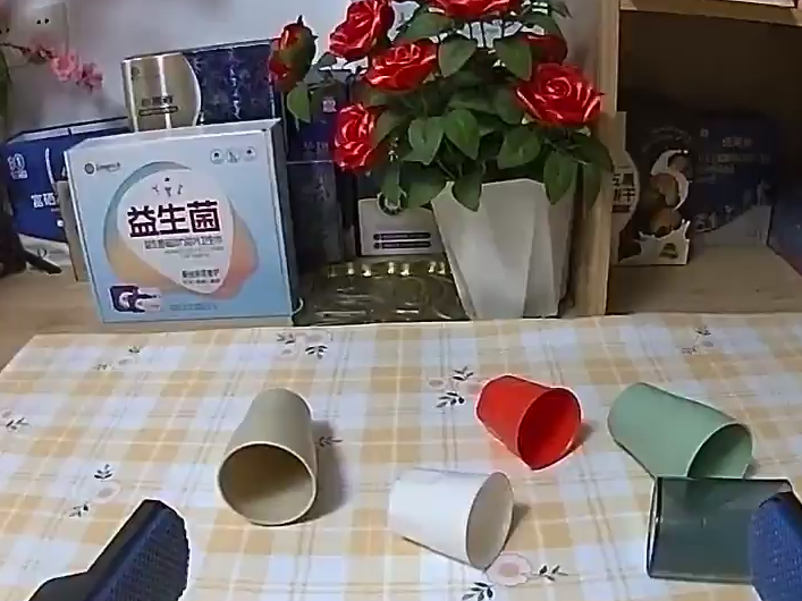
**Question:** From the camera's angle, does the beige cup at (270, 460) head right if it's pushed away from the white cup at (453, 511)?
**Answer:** no

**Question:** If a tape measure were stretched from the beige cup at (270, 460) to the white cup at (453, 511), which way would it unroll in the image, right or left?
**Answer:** right

